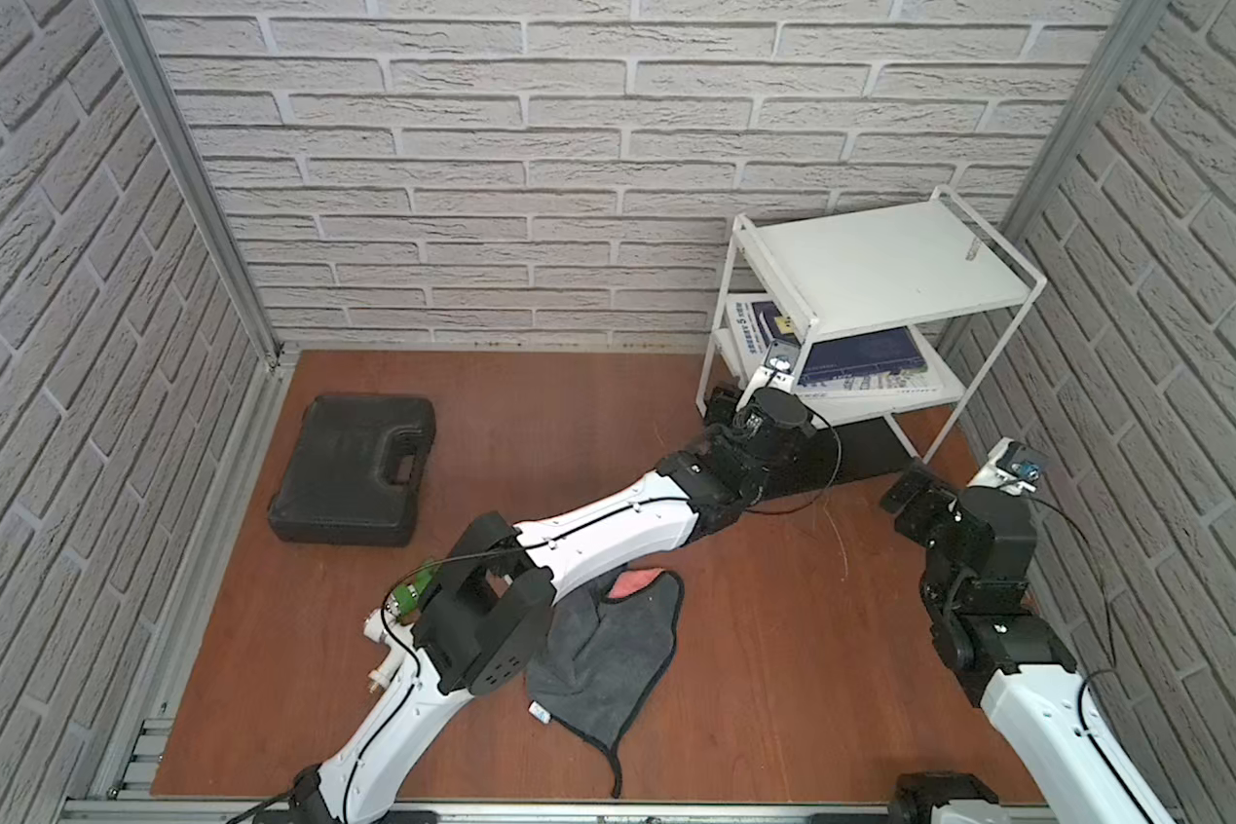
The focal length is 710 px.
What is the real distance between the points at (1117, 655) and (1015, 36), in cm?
77.3
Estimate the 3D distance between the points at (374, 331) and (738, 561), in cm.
72.5
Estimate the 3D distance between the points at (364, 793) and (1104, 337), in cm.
100.0
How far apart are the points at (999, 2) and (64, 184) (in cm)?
108.0
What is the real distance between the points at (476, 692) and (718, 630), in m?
0.447
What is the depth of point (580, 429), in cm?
114.3
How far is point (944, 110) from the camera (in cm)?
93.8
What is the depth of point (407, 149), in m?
0.976
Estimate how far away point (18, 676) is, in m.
0.711
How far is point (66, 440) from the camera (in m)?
0.764
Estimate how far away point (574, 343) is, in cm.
125.7
